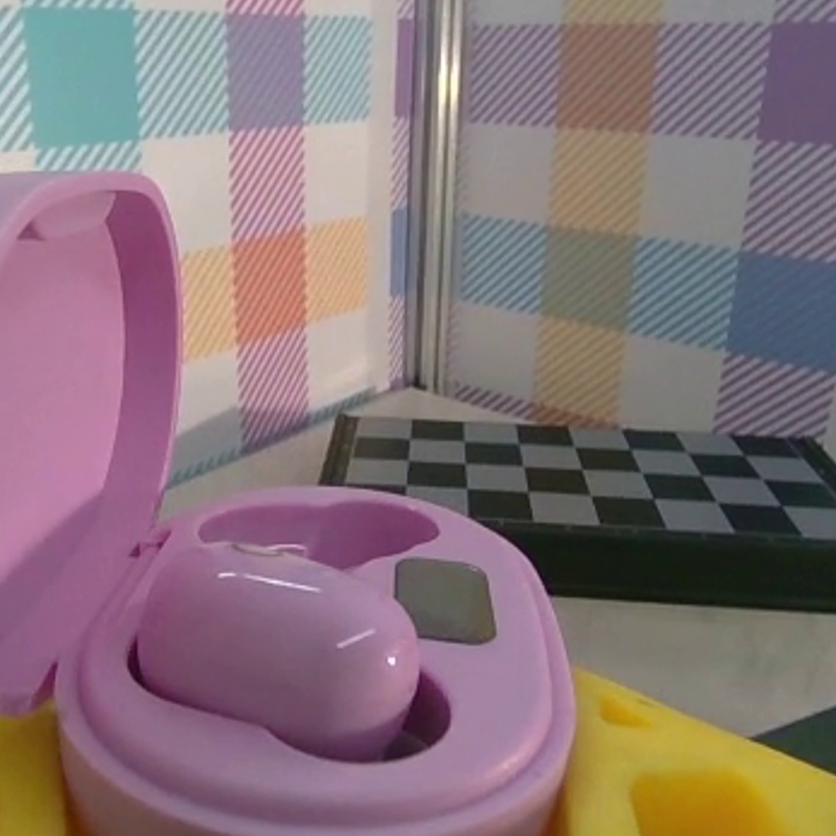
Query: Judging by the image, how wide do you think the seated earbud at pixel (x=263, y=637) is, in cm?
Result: 1.2 centimetres or so.
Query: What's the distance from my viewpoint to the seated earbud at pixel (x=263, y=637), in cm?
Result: I'd say 6.7 centimetres.
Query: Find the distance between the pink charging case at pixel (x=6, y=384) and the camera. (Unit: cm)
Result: It's about 7.9 centimetres away.
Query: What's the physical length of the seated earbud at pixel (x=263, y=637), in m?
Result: around 0.021 metres
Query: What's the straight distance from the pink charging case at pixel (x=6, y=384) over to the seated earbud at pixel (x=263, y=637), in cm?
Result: Best guess: 3.1 centimetres.
